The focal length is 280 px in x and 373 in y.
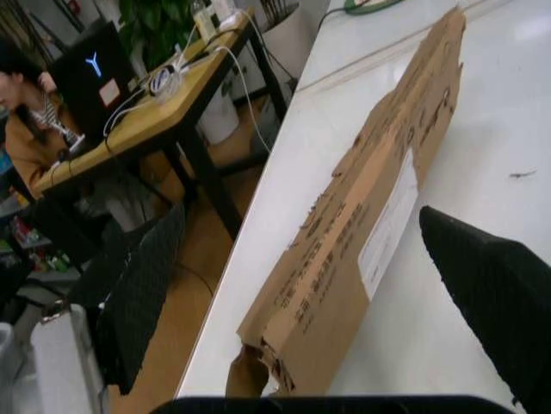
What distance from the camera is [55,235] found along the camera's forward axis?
1.477m

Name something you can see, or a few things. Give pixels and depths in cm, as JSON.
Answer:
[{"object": "torn cardboard box", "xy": [362, 215], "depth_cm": 13.4}]

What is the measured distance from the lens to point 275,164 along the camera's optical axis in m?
0.330

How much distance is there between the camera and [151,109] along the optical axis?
1024 millimetres

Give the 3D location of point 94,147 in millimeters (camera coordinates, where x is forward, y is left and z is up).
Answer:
(1128, 728, 185)

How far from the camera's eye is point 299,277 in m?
0.119

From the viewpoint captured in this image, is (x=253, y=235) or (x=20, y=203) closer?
(x=253, y=235)

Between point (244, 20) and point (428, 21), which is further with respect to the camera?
point (244, 20)

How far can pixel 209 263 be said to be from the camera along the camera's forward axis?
1.608 m

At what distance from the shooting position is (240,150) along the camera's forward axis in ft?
7.459

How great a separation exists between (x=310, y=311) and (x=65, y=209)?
1.642 m

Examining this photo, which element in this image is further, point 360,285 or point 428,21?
point 428,21

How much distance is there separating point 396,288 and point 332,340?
63mm

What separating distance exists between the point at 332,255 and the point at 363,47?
0.357 meters

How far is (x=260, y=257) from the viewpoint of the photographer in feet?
0.821

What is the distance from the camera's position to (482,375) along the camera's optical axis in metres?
0.130

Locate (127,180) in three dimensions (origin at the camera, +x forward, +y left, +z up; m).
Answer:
(1.513, 0.791, 0.113)

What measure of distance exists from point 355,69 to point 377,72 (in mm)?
40
